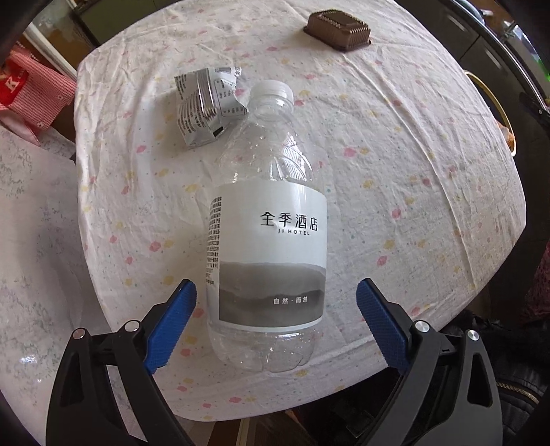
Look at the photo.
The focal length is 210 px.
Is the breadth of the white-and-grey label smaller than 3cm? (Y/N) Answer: N
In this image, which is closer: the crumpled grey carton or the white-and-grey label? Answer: The white-and-grey label
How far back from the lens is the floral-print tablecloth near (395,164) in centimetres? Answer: About 15.1cm
